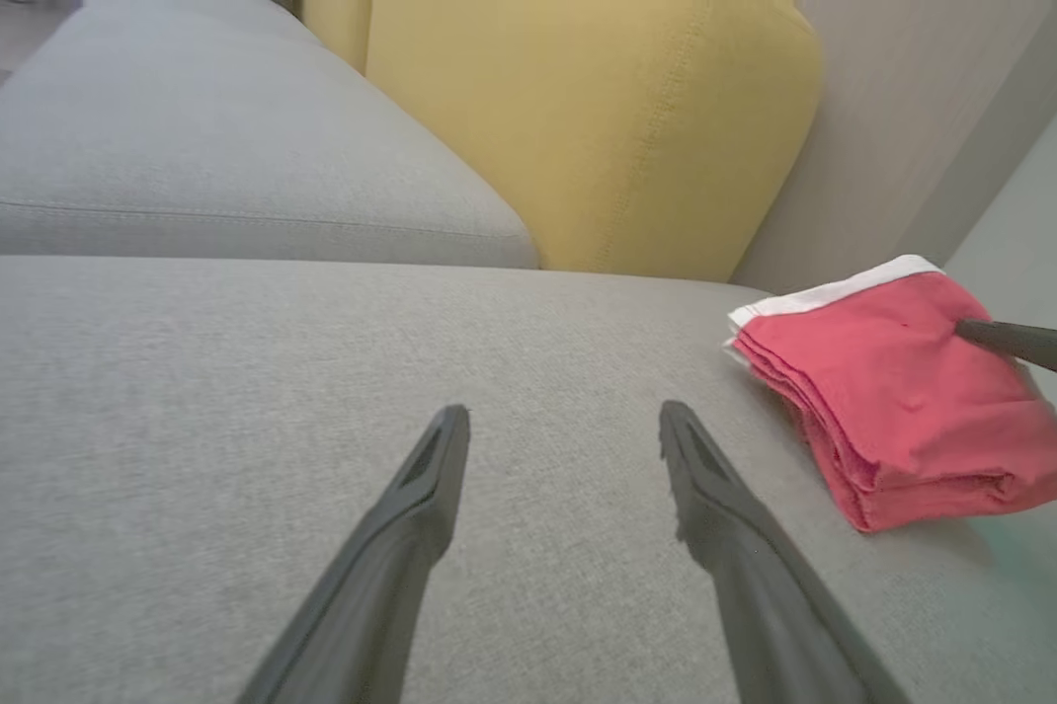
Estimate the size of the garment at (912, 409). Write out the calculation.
Actual span ≈ 16.1 cm
Opposite edges: (827, 284), (984, 514)
Span in the image = √((984 − 827)² + (514 − 284)²) = 278 px
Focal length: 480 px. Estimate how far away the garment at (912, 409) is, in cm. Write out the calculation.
Depth = focal length × actual span / span in the image = 480 × 16.1 / 278 = 27.8 cm
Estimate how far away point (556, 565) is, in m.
0.174
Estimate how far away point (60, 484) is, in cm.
14.0
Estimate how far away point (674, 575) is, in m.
0.188
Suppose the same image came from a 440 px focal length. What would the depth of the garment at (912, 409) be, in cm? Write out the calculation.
Depth = focal length × actual span / span in the image = 440 × 16.1 / 278 = 25.5 cm
